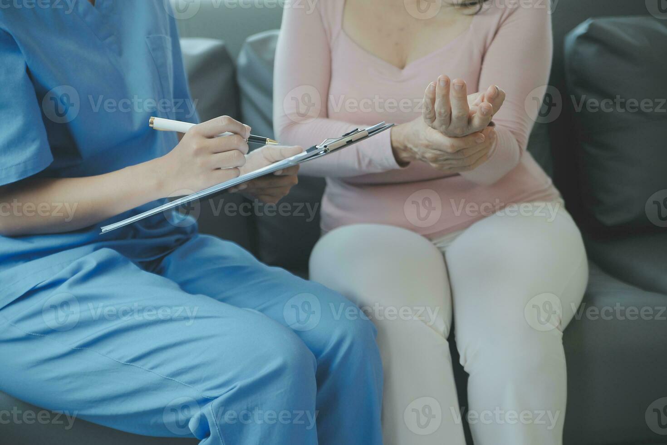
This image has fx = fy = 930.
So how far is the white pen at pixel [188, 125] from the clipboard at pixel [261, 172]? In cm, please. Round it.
10
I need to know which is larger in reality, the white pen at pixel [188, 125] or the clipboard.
clipboard
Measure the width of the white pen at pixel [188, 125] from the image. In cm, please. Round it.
1
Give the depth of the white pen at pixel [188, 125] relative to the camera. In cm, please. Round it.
93
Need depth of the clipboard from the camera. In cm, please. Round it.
88
